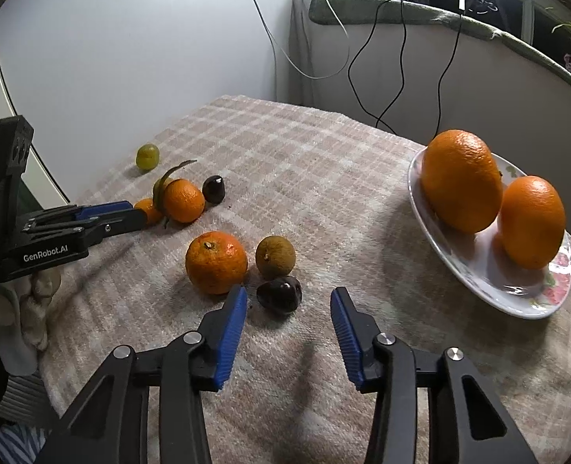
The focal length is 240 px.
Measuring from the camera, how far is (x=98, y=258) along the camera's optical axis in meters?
0.179

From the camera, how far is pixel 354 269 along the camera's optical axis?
155 millimetres

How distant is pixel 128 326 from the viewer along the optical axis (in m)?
0.137

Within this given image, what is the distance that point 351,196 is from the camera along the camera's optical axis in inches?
7.78

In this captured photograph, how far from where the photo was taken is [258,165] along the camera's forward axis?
0.784 ft

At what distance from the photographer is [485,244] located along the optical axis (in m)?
0.144

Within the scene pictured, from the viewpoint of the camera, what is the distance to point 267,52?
0.447 metres

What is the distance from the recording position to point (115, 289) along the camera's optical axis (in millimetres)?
157

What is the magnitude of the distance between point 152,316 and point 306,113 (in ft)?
0.978

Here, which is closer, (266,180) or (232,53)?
(266,180)

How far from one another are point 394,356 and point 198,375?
6.2 cm

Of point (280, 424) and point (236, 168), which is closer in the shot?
point (280, 424)

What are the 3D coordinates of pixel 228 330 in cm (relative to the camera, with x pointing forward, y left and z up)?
(8.4, 2.1, -3.7)

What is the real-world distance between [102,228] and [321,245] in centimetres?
16.4

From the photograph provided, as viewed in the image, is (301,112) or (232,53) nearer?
(301,112)

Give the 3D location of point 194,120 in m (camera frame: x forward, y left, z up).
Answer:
(0.339, 0.147, 0.179)

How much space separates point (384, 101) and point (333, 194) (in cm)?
40.7

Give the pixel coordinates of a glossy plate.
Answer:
(493, 282)
